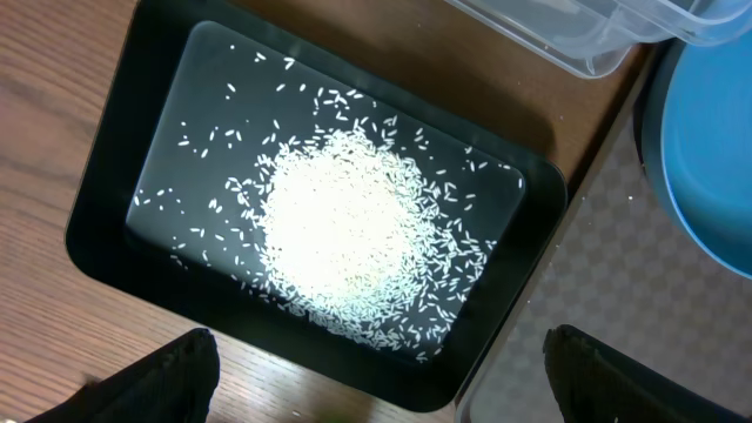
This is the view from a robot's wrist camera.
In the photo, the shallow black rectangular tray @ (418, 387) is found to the right of the gripper.
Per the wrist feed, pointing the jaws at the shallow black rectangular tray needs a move down.
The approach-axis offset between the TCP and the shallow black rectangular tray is 4.8 in.
